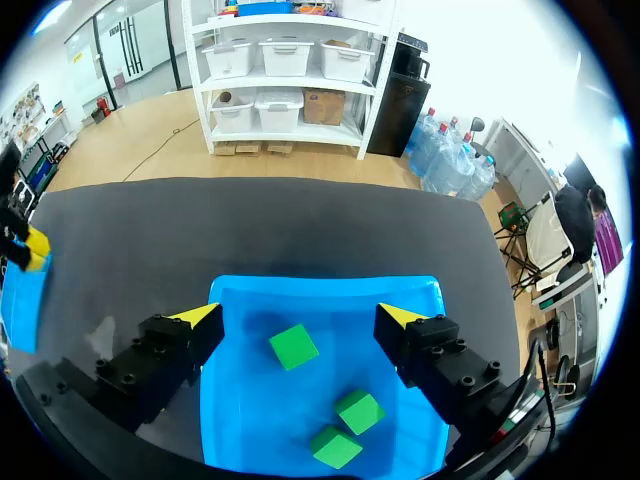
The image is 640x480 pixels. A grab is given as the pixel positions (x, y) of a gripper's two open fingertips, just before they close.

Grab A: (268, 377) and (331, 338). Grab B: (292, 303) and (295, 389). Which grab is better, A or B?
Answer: A

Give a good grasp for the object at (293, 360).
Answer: [[247, 344], [339, 346]]

